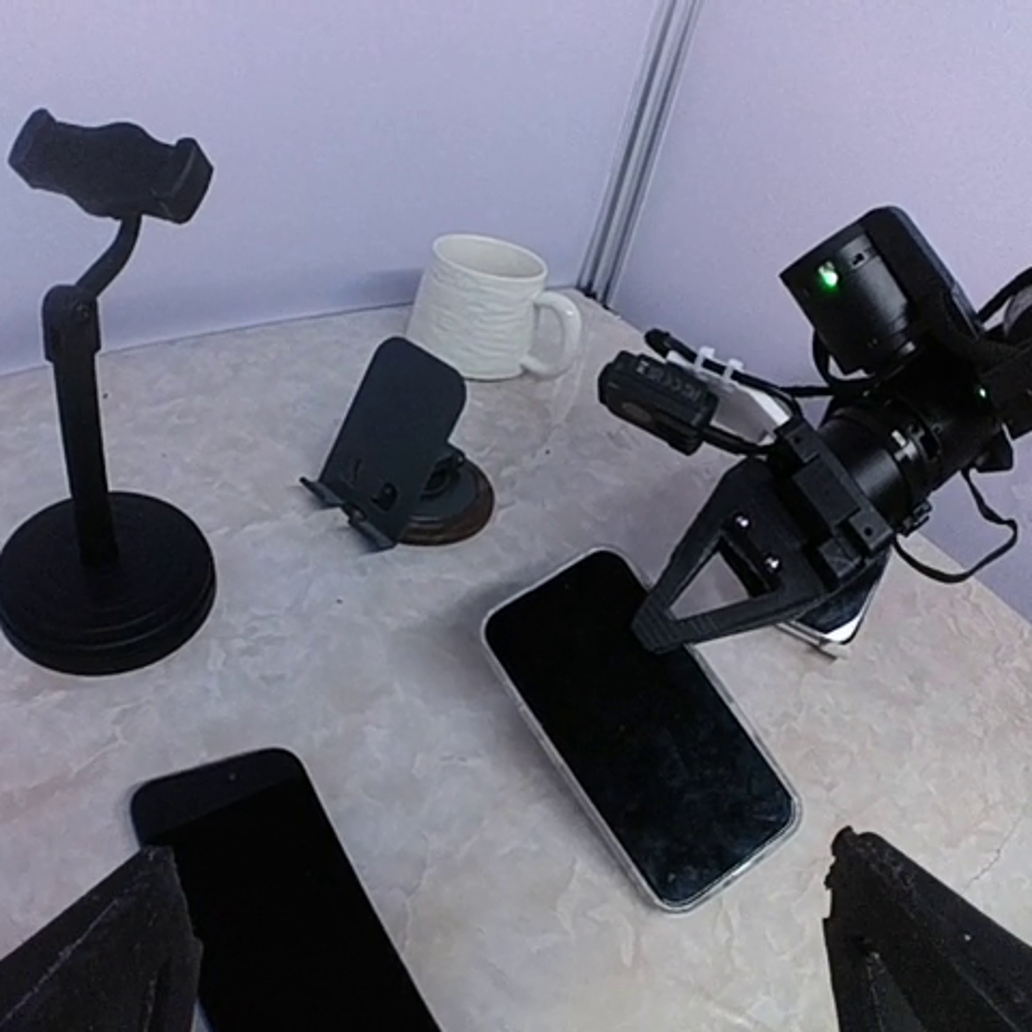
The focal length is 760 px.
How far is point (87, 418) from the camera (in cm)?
27.4
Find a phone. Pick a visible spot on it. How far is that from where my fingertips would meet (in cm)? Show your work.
Where the fingertips would meet: pixel (508, 892), depth ≈ 9.4 cm
Phone: pixel (684, 796), depth ≈ 28.3 cm
Forward = object depth - fingertip depth = 28.3 - 9.4 = 18.9 cm
Right of the fingertips ≈ 7.3 cm
Down from the fingertips ≈ 6.1 cm
Total distance = √(forward² + right² + down²) = √(18.9² + 7.3² + 6.1²) = 21.2 cm
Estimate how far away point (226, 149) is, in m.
0.486
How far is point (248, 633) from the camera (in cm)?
33.7
